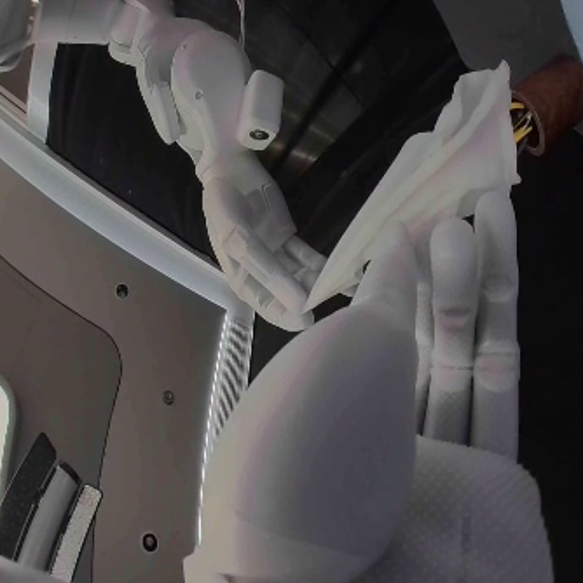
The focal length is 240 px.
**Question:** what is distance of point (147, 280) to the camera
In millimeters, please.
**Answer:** 1354 mm or so.

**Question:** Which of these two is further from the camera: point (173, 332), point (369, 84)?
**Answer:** Point (173, 332), it's more distant.

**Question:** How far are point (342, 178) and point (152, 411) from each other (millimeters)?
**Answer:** About 1358 mm apart.

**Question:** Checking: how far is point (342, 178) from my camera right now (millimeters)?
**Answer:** About 1076 mm from the camera.

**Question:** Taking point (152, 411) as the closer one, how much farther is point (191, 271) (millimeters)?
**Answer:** 473 mm.

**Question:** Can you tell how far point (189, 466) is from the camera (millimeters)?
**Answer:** Point (189, 466) sits about 1094 mm away.

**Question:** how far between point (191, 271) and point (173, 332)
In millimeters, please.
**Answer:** About 378 mm, straight-line.

